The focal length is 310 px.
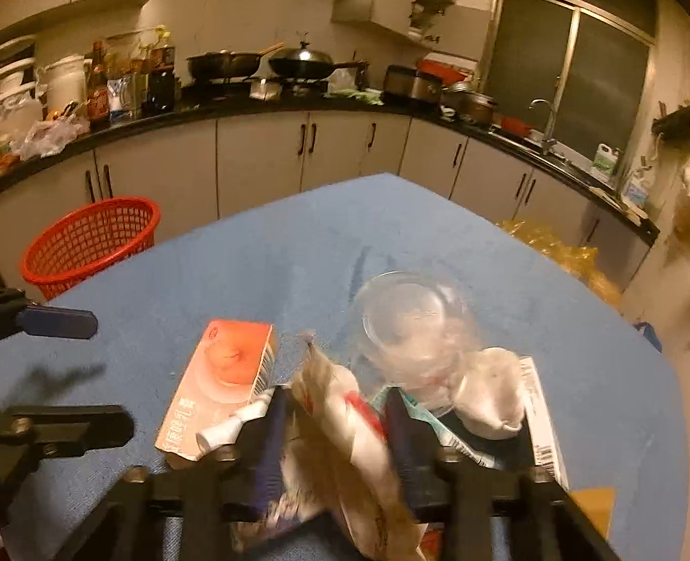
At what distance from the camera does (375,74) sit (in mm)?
1839

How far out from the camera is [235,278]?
266 millimetres

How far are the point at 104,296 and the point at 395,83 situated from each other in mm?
1780

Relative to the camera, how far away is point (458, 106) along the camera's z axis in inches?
64.93

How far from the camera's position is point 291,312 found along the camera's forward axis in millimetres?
246

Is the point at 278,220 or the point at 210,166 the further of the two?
the point at 210,166

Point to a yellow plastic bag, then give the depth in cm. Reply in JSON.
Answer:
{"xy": [561, 254], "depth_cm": 68.7}

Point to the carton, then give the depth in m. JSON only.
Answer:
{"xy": [224, 375], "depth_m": 0.170}

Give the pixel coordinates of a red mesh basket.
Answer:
(93, 239)

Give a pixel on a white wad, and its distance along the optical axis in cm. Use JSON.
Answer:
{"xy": [491, 395], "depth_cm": 16.1}

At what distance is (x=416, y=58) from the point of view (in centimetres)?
178.6

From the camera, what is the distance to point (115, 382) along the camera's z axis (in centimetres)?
16.2

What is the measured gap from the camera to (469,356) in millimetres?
191

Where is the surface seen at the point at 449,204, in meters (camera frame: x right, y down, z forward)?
(0.182, -0.136, 0.508)

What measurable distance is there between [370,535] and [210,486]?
0.07m

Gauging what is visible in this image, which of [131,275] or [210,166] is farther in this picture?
[210,166]

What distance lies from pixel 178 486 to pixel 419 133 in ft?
5.90

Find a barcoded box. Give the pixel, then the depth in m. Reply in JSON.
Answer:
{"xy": [541, 410], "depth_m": 0.160}

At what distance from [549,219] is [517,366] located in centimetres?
144.3

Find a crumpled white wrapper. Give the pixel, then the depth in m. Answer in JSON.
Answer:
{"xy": [350, 435], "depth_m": 0.088}

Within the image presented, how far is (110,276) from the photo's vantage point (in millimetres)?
237

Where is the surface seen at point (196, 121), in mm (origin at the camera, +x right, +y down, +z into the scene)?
(-432, -489, 756)

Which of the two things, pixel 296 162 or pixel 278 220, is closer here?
pixel 278 220
